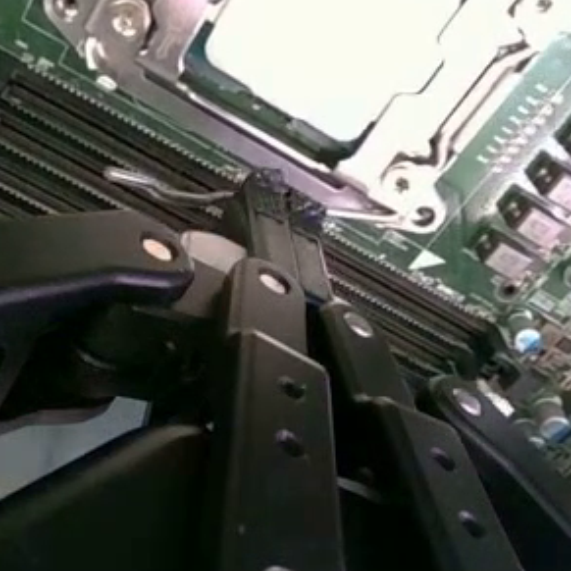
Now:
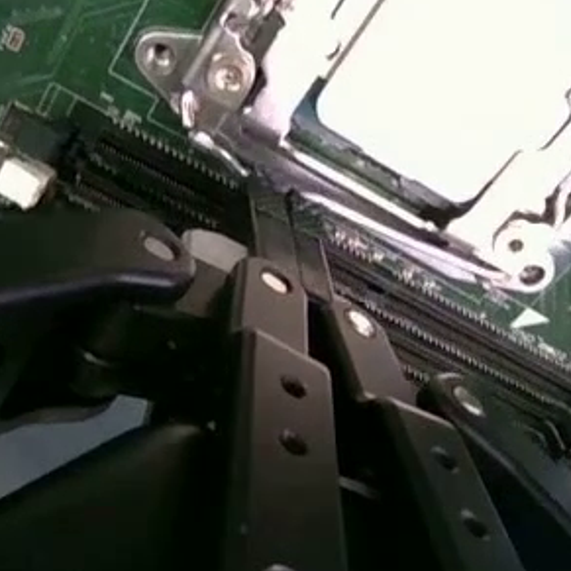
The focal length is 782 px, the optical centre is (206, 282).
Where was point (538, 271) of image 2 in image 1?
[430, 213]
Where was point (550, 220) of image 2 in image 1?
[434, 162]
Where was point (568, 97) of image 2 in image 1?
[438, 42]
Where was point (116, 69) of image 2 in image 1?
[29, 18]
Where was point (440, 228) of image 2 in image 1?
[331, 169]
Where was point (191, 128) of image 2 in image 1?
[96, 72]
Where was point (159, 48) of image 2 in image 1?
out of view
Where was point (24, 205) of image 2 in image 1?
out of view
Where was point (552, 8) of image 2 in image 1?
out of view
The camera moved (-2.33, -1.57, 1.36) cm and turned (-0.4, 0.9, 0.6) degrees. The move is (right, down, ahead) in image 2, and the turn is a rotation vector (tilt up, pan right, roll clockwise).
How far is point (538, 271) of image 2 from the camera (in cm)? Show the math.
In image 1: (430, 213)
Lens distortion: small
Without the rotation = (430, 213) rotated by (0.4, -0.9, -0.6) degrees = (416, 206)
Parallax in x = 416 - 538 = -122 px
Pixels from centre = 416 - 206 = 210 px
Depth = (focal length · move right - pixels from centre · move ahead) / parallax = (782 · (-2.33) - 210 · 1.36) / (-122) = (-1822.06 - 285.6) / (-122) = -2107.66 / (-122) = 17.3 cm
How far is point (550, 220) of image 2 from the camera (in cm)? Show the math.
In image 1: (434, 162)
Lens distortion: small
Without the rotation = (434, 162) rotated by (0.4, -0.9, -0.6) degrees = (420, 155)
Parallax in x = 420 - 550 = -130 px
Pixels from centre = 420 - 206 = 214 px
Depth = (focal length · move right - pixels from centre · move ahead) / parallax = (782 · (-2.33) - 214 · 1.36) / (-130) = (-1822.06 - 291.04) / (-130) = -2113.1 / (-130) = 16.3 cm
